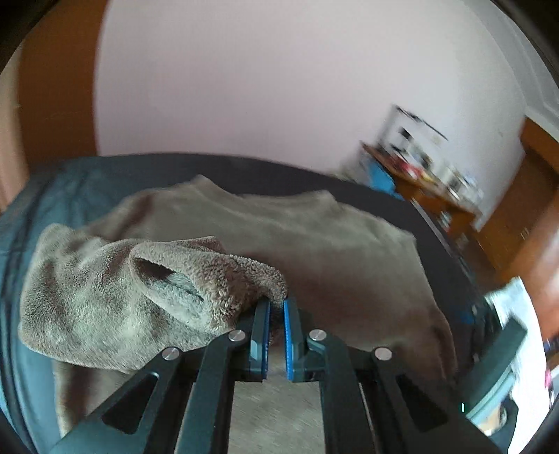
the surface at (317, 282) to the surface at (297, 289) dist = 3.2 cm
the surface at (376, 175) to the surface at (389, 274) dist = 143.5 cm
the surface at (274, 414) depth value = 13.8 cm
the surface at (376, 175) range from camera = 148.7 cm
farther from viewpoint the surface at (389, 274) vs the surface at (431, 196) = The surface at (431, 196)
the surface at (297, 289) range from camera = 25.2 cm
camera depth of the surface at (317, 282) = 26.8 cm
3D distance between the surface at (274, 414) and the surface at (290, 234) = 23.4 cm
